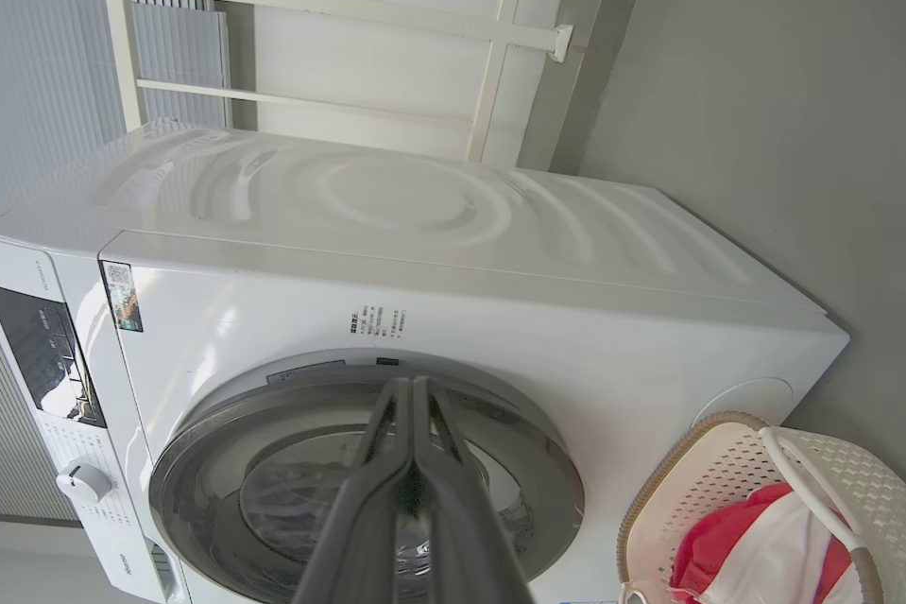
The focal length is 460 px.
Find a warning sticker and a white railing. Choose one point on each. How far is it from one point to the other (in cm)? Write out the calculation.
Warning sticker: at (380, 320), depth ≈ 40.7 cm
White railing: at (497, 27), depth ≈ 102.8 cm
Gap in the image plane ≈ 69.7 cm
Depth gap = 102.8 - 40.7 = 62.1 cm
Straight-line distance = √(gap in the image plane² + depth gap²) = √(69.7² + 62.1²) = 93.4 cm
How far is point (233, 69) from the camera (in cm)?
111.8
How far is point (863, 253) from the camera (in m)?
0.428
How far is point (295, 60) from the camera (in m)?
1.110
